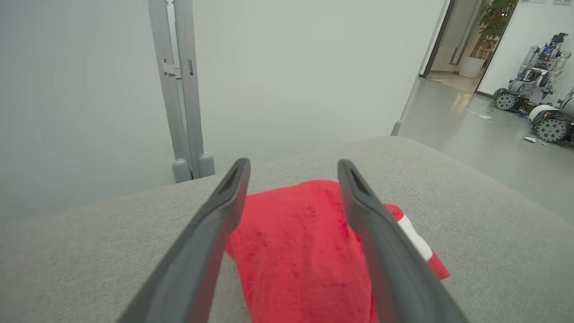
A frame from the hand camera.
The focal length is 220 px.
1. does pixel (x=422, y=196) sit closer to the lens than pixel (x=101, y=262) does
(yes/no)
no
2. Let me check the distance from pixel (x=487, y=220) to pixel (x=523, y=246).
0.057 metres
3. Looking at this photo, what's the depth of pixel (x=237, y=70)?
0.563 metres
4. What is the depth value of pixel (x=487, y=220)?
0.354 metres
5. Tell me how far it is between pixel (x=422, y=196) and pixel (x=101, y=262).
0.468 metres
